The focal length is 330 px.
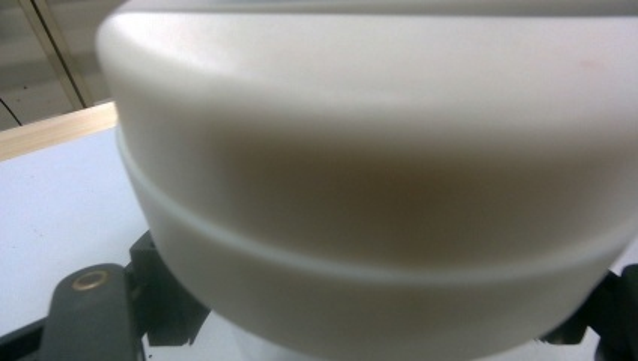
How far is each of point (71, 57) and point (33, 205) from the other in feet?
4.08

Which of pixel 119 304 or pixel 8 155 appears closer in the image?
pixel 119 304

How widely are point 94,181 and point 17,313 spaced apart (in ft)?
0.31

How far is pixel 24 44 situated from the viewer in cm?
103.2

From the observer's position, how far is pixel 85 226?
188mm

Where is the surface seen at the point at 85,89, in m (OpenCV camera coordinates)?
(-0.874, -0.341, 1.208)

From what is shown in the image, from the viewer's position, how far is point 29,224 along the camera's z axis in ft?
0.62

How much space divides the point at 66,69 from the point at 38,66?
0.253 feet

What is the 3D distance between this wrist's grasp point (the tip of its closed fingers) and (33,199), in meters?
0.21

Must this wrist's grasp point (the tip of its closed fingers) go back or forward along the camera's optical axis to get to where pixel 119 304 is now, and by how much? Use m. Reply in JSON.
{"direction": "back", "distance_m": 0.058}

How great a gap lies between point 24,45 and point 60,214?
123.1 centimetres

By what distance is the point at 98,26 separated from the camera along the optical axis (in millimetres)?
1151

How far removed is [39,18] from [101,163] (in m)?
1.19

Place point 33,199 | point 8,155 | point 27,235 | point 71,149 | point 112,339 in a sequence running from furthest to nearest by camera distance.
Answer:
point 8,155
point 71,149
point 33,199
point 27,235
point 112,339

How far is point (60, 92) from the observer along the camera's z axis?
1.16 m

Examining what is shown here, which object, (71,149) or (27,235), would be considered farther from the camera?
(71,149)

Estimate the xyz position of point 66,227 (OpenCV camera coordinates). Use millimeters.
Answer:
(-146, 27, 187)

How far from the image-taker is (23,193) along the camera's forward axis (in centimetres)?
20.9

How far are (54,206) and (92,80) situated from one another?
1.29 metres

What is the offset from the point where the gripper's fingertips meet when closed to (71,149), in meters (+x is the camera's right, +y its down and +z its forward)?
(-0.198, -0.031, 0.132)

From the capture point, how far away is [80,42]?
3.722ft

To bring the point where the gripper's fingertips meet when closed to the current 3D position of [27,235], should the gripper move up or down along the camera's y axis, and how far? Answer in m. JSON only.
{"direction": "down", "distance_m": 0.023}

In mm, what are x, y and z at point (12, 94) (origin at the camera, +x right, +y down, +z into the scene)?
(-1001, -284, 1060)

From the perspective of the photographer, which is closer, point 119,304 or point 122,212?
point 119,304

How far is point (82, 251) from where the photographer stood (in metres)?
0.17

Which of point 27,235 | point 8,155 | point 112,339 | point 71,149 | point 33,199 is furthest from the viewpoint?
point 8,155

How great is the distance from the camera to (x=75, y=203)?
0.20 metres
